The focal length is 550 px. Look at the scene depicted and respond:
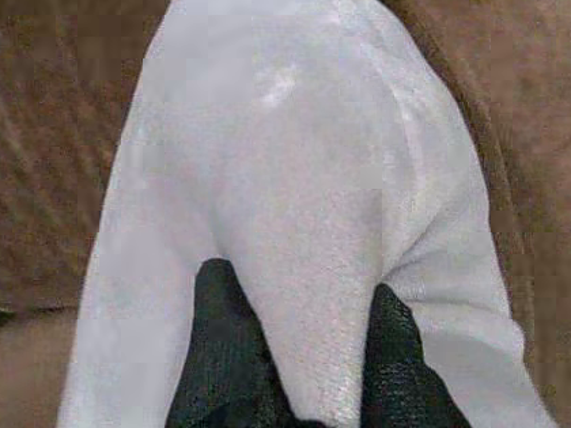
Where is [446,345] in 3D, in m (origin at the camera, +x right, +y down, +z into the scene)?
(0.030, 0.025, 0.106)

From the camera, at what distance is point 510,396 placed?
0.360 feet

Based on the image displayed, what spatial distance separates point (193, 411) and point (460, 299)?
72 millimetres

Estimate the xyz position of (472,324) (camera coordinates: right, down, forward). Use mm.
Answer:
(37, 22, 111)

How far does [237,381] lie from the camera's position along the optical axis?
5.9 cm

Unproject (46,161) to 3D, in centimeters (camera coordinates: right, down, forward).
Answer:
(-16.8, -3.7, 38.3)

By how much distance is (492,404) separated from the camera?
106 millimetres

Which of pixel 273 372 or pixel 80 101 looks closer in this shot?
pixel 273 372

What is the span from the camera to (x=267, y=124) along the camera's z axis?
81 millimetres

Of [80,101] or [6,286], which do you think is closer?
[80,101]

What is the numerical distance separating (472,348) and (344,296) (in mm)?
57

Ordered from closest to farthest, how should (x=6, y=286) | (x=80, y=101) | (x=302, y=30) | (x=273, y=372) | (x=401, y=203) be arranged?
(x=273, y=372), (x=401, y=203), (x=302, y=30), (x=80, y=101), (x=6, y=286)

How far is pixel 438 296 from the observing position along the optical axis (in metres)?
0.111

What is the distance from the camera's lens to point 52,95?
354mm

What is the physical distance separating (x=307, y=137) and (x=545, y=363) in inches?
6.75

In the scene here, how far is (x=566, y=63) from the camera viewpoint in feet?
0.709

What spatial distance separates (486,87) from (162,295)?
157mm

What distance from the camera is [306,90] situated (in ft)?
0.278

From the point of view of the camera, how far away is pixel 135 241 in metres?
0.131

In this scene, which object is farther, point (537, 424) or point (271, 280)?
point (537, 424)

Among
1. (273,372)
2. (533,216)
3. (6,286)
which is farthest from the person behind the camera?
(6,286)

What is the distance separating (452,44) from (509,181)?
5.8cm

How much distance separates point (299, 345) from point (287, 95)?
3.9cm
